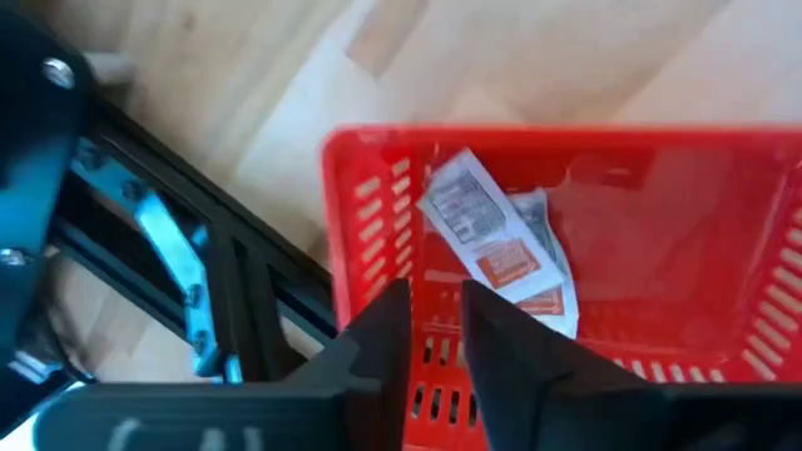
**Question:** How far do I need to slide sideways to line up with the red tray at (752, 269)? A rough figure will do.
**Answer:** 0.12 metres to the right

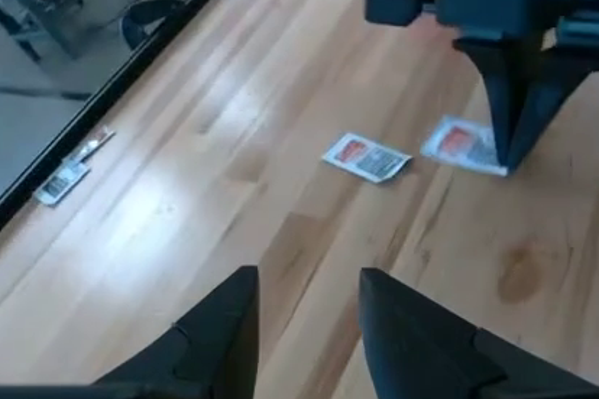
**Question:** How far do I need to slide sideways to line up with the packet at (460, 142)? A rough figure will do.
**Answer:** 0.12 metres to the right

